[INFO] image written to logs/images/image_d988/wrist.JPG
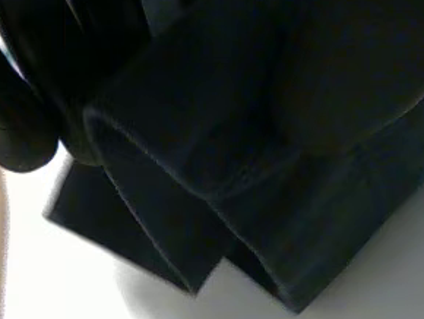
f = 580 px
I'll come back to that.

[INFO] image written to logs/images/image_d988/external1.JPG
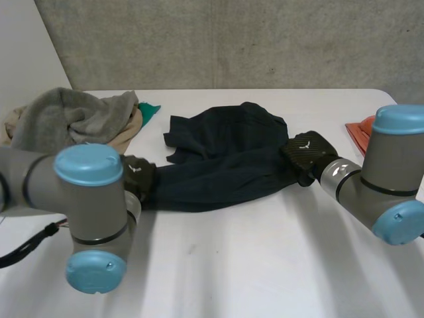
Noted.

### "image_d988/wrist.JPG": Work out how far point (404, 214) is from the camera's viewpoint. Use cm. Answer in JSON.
{"estimate_cm": 16.9}

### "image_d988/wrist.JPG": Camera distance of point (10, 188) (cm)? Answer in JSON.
{"estimate_cm": 32.8}

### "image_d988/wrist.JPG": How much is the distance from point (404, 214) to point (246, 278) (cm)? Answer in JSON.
{"estimate_cm": 5.3}

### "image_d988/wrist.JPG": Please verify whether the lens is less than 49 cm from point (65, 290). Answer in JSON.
{"estimate": true}

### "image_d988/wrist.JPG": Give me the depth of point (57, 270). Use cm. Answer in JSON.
{"estimate_cm": 25.3}

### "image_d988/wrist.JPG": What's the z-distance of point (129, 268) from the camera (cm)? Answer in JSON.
{"estimate_cm": 22.7}

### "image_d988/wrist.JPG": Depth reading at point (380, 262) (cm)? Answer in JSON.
{"estimate_cm": 16.5}

